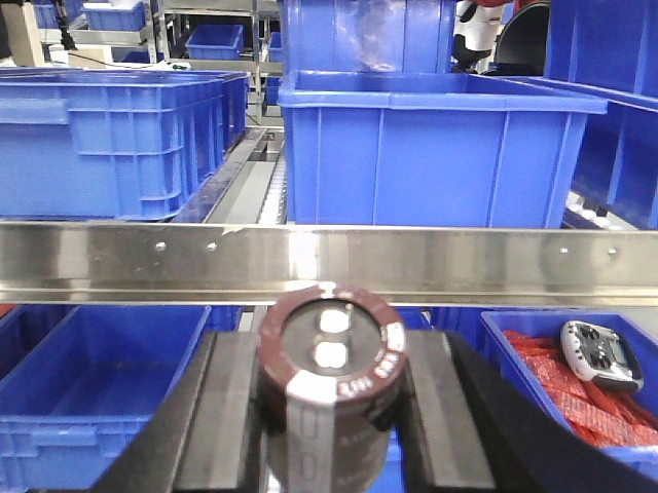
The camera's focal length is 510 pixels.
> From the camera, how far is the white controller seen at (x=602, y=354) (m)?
1.015 m.
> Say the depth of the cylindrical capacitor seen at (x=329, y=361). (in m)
0.093 m.
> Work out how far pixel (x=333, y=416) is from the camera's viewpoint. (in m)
0.088 m.
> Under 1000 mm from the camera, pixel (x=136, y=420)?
Yes.
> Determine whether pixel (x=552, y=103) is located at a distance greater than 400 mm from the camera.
Yes.
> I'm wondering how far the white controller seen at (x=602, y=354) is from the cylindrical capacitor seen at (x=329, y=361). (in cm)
108.8 cm.
